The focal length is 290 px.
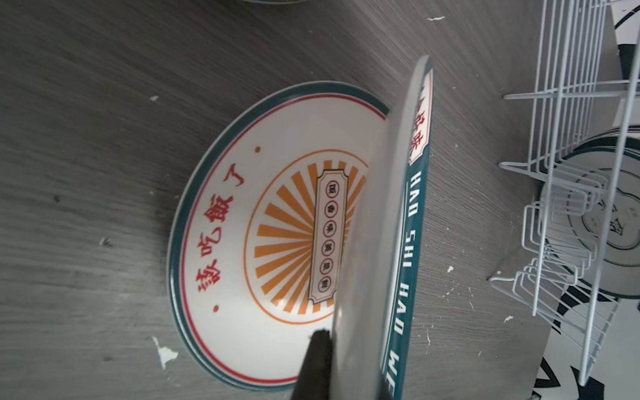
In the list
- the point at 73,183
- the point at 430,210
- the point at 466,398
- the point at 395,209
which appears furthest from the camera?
the point at 466,398

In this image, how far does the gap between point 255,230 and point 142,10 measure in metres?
0.104

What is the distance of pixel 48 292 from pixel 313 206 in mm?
122

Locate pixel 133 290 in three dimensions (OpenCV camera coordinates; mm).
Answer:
(-90, 41, 149)

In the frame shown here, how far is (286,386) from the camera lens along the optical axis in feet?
0.575

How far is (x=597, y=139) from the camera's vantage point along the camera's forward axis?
14.78 inches

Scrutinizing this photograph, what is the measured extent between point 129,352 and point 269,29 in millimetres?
172

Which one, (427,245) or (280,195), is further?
(427,245)

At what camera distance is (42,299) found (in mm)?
131

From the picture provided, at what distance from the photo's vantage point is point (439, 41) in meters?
0.239

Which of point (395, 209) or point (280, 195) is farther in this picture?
point (280, 195)

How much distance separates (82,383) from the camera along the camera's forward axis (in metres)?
0.146

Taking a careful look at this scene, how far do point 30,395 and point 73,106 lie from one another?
117 millimetres

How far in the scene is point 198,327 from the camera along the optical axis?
140 mm

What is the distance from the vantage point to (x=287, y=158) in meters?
0.153

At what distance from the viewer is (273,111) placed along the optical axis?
140mm

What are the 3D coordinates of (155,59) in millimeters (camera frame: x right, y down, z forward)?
(-74, -60, 133)
